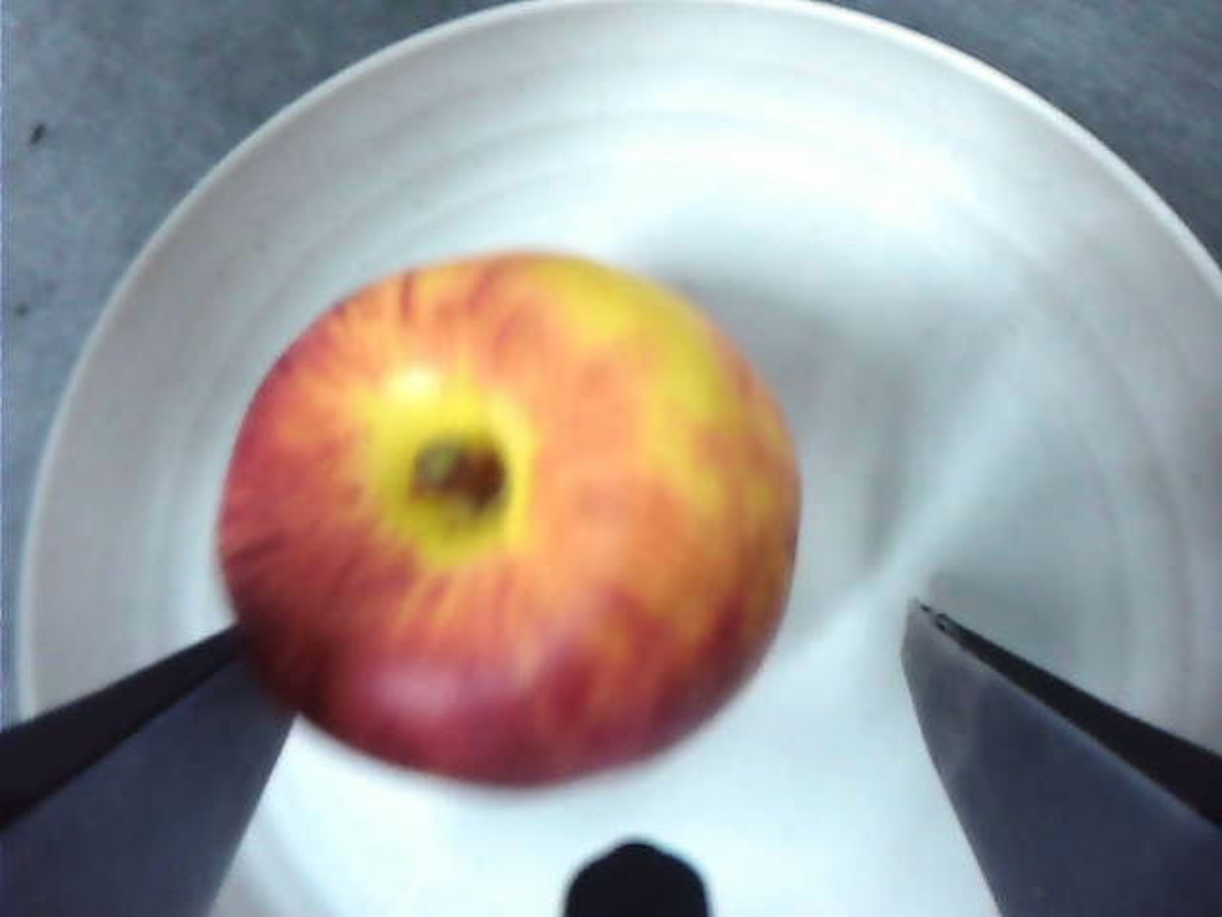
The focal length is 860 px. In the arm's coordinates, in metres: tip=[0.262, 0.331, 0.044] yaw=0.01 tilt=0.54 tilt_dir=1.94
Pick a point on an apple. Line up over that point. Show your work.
Apple: at (506, 535)
Where the gripper would land: (633, 662)
Gap right in the image ≈ -0.007 m
Gap up in the image ≈ 0.017 m
Image right, in the arm's axes = (cos(yaw), sin(yaw)) = (cos(0.01), sin(0.01)) = (1.000, 0.010)
Image up, in the arm's axes = (-sin(yaw), cos(yaw)) = (-0.010, 1.000)
Move = gap right × image right + gap up × image up = -0.007 × (1.000, 0.010) + 0.017 × (-0.010, 1.000) = (-0.007, 0.017) m
New position = tip + move = (0.262, 0.331) + (-0.007, 0.017) = (0.255, 0.348) m
Distance to move = √((-0.007)² + 0.017²) = 0.018 m
Lined up before moving (within 0.02 m)? 0.018 < 0.02, so yes
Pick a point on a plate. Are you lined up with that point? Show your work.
Plate: at (978, 316)
Where the gripper would land: (633, 662)
Gap right in the image ≈ 0.052 m
Gap up in the image ≈ 0.054 m
Image right, in the arm's axes = (cos(yaw), sin(yaw)) = (cos(0.01), sin(0.01)) = (1.000, 0.010)
Image up, in the arm's axes = (-sin(yaw), cos(yaw)) = (-0.010, 1.000)
Move = gap right × image right + gap up × image up = 0.052 × (1.000, 0.010) + 0.054 × (-0.010, 1.000) = (0.051, 0.055) m
New position = tip + move = (0.262, 0.331) + (0.051, 0.055) = (0.313, 0.386) m
Distance to move = √(0.051² + 0.055²) = 0.075 m
Lined up (within 0.02 m)? 0.075 ≥ 0.02, so no
